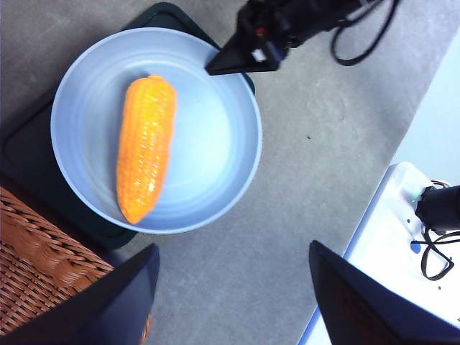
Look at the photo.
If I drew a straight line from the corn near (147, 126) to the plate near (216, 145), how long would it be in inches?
The distance is about 3.7 inches.
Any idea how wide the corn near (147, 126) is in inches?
Around 1.8 inches across.
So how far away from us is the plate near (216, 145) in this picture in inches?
It's roughly 14.7 inches from the lens.
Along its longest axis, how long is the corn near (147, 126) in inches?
Roughly 5.7 inches.
